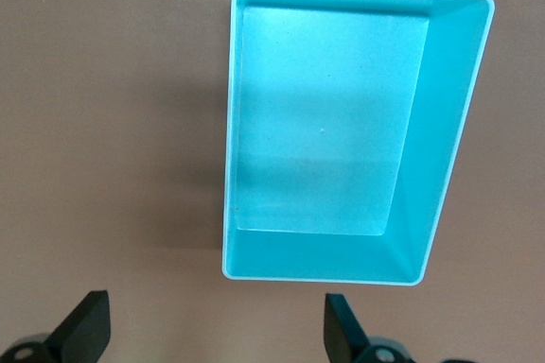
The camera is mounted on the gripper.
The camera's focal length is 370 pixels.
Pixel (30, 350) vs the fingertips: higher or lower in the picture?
Lower
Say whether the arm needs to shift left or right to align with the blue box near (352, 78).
Right
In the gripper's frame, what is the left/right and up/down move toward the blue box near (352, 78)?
14.7 cm to the right, then 13.8 cm up
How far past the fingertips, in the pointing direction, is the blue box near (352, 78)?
About 30.5 cm
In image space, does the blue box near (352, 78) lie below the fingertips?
No
